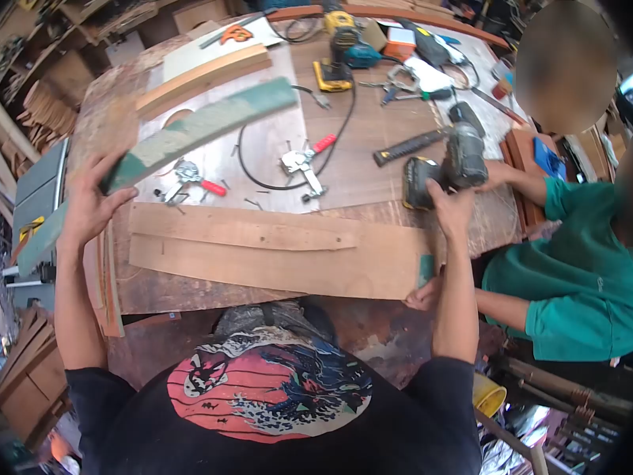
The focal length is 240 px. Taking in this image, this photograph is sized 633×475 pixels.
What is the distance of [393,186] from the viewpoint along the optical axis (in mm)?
543

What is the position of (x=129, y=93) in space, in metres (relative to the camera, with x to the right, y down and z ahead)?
(-0.649, -0.506, 0.548)

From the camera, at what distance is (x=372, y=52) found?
1.701 feet

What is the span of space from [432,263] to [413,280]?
0.057 meters

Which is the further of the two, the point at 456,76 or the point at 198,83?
the point at 456,76

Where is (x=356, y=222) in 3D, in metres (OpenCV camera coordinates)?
(0.081, -0.031, 0.491)

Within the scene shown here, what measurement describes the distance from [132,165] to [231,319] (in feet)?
1.325

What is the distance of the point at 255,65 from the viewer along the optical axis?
1.740ft

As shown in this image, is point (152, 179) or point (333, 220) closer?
point (333, 220)

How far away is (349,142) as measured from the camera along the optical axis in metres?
0.543

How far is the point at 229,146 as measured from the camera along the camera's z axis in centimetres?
52.9

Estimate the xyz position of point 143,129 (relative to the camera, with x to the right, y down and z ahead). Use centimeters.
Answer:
(-48.9, -30.7, 51.6)

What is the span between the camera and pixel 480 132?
515 mm

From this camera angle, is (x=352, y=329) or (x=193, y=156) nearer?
(x=193, y=156)

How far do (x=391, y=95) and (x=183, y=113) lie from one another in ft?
1.859

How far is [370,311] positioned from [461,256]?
104.3 centimetres

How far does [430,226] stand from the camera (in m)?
0.543

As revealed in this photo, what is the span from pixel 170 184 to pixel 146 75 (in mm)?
499

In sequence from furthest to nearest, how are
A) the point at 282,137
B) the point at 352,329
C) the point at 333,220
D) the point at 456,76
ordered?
the point at 352,329 > the point at 456,76 > the point at 282,137 > the point at 333,220

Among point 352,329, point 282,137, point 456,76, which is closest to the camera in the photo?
point 282,137

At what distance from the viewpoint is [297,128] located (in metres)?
0.539

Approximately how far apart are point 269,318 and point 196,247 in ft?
0.741

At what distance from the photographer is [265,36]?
0.540 m
